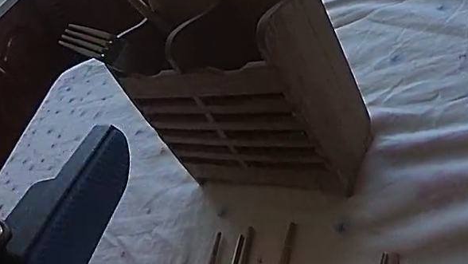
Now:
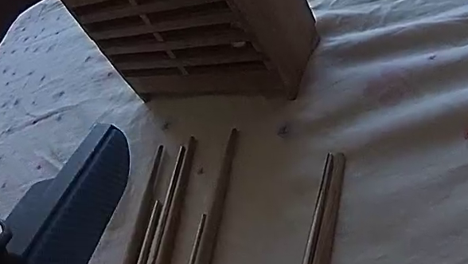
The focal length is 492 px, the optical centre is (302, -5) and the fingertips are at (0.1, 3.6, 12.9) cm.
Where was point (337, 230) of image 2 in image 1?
out of view
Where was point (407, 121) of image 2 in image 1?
[456, 226]
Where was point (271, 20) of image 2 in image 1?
[332, 125]
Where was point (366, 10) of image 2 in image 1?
[419, 111]
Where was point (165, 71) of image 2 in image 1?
[225, 162]
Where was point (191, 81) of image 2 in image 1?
[249, 173]
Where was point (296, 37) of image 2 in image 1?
[353, 137]
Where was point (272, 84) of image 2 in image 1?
[330, 182]
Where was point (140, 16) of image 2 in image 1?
[205, 114]
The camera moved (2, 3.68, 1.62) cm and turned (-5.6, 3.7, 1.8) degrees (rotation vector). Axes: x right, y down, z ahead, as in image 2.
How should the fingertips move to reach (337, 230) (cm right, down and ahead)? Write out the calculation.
In image 1: out of view, so can't triangulate
Estimated depth ≈ 21.2 cm
Right of the camera ≈ 1.6 cm
Down from the camera ≈ 11.0 cm
Offset = (right, down, depth) − fingertips = (1.6, 11.0, 21.2) − (0.1, 3.6, 12.9) = (1.5, 7.4, 8.3) cm
Between the fingers? no
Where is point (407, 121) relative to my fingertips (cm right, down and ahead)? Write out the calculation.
In image 1: (456, 226)
Lens distortion: too large to triangulate
Estimated depth ≈ 24.9 cm
Right of the camera ≈ 5.5 cm
Down from the camera ≈ 6.6 cm
Offset = (right, down, depth) − fingertips = (5.5, 6.6, 24.9) − (0.1, 3.6, 12.9) = (5.4, 3.0, 12.0) cm
Between the fingers? no
